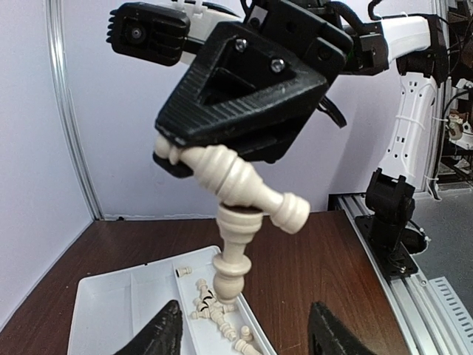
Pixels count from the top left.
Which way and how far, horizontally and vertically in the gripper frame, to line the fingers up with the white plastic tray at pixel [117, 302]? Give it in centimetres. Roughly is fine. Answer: Left by 23 centimeters, then down by 25 centimeters.
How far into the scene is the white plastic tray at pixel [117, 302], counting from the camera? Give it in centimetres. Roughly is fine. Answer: Roughly 37 centimeters.
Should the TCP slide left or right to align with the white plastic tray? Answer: left
